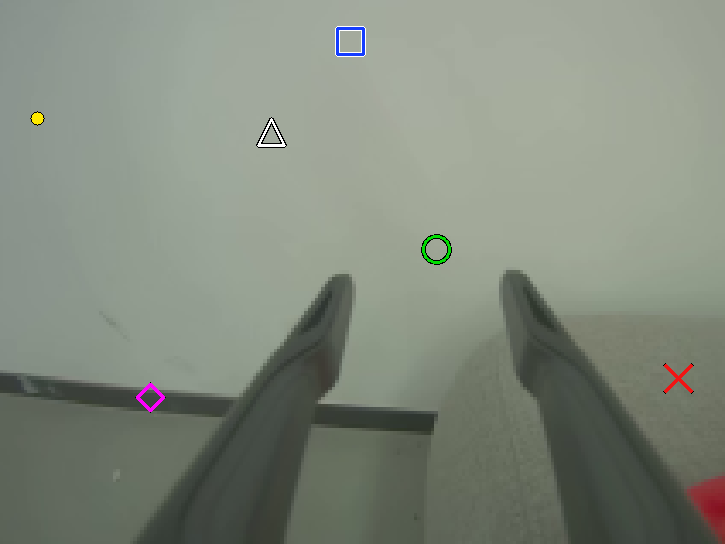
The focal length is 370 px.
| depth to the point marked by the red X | 7.8 inches. |
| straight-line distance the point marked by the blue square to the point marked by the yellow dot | 13.3 inches. |
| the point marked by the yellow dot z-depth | 16.0 inches. |
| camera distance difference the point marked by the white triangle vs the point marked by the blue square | 2.1 inches. |
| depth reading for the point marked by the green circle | 16.0 inches. |
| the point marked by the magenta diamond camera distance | 24.2 inches. |
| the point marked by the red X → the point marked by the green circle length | 9.8 inches. |
